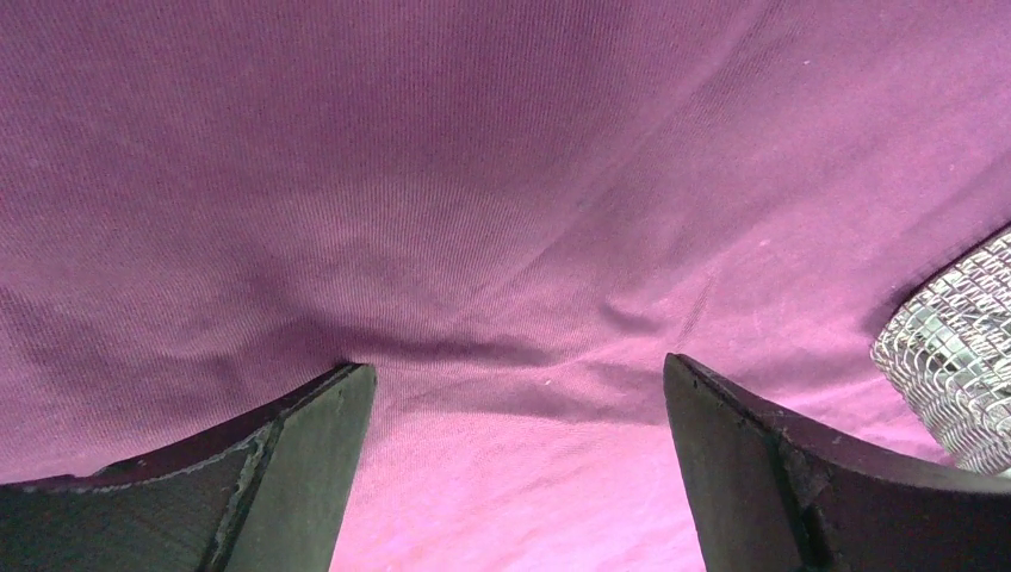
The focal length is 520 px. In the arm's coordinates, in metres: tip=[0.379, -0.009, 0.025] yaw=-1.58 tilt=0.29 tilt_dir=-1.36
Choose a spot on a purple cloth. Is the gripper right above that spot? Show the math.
Purple cloth: pixel (492, 196)
Spot straight below the gripper: (508, 335)
Error right in the picture: about -0.003 m
Error up in the picture: about 0.052 m
Picture right, in the arm's axes = (cos(yaw), sin(yaw)) = (cos(-1.58), sin(-1.58)) = (-0.009, -1.000)
Picture up, in the arm's axes = (-sin(yaw), cos(yaw)) = (1.000, -0.009)
Move = error right * picture right + error up * picture up = -0.003 * (-0.009, -1.000) + 0.052 * (1.000, -0.009) = (0.052, 0.003) m
New position = tip + move = (0.379, -0.009) + (0.052, 0.003) = (0.431, -0.006) m
Length of the move = sqrt(0.052^2 + 0.003^2) = 0.052 m
Lined up (within 0.02 m)? 0.052 >= 0.02, so no
